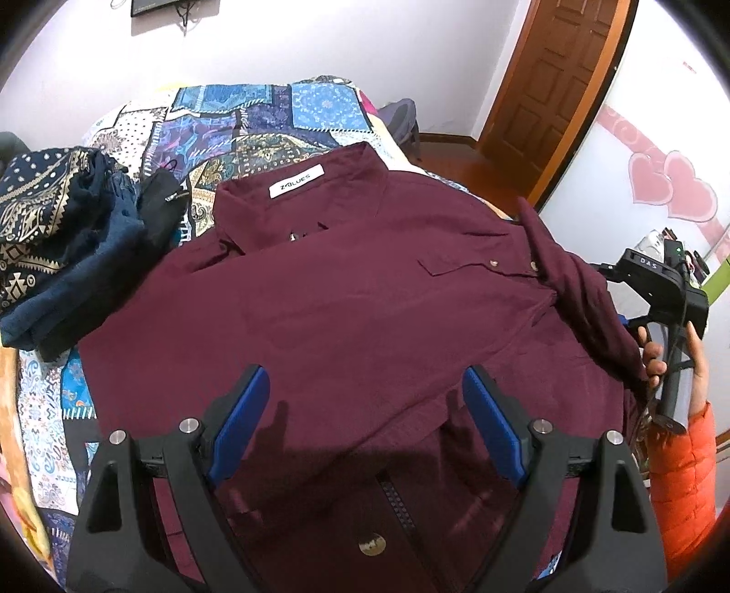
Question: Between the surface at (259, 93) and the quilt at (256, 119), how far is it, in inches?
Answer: 4.6 in

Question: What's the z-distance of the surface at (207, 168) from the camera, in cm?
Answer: 29.8 cm

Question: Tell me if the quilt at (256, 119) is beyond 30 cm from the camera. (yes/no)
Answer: Yes

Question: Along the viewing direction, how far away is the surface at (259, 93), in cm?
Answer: 49.2 cm

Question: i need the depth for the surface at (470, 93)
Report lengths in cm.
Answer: 154.6 cm

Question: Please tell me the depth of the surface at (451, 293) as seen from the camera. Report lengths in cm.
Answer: 19.5 cm

